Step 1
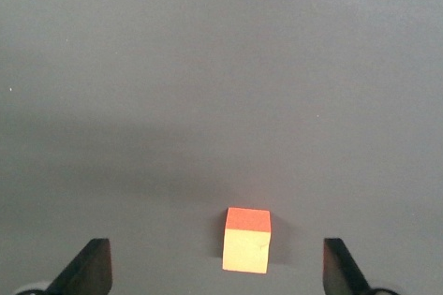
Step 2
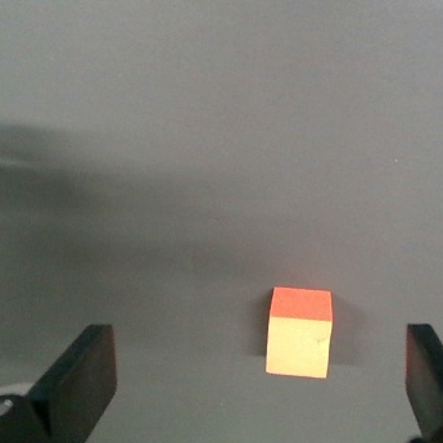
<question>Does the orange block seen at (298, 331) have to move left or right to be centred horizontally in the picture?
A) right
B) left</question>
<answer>B</answer>
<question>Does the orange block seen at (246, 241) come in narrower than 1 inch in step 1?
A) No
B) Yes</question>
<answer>A</answer>
